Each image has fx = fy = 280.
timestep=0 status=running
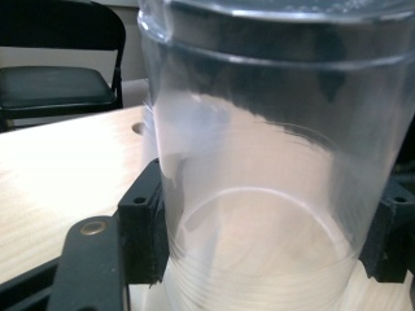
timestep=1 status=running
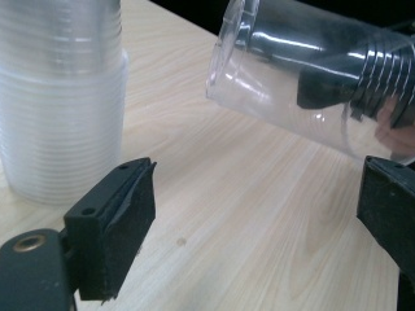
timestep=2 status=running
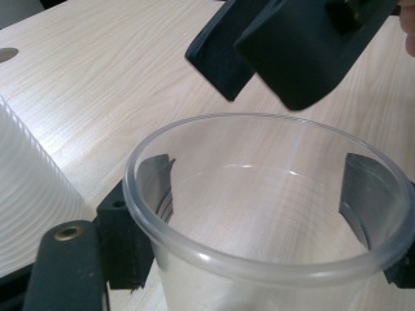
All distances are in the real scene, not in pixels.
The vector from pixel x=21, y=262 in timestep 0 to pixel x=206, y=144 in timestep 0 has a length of 290 millimeters.
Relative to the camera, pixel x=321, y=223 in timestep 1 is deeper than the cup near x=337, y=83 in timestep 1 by 117 millimeters.
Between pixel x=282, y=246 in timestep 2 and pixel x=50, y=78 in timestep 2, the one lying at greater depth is pixel x=50, y=78 in timestep 2.
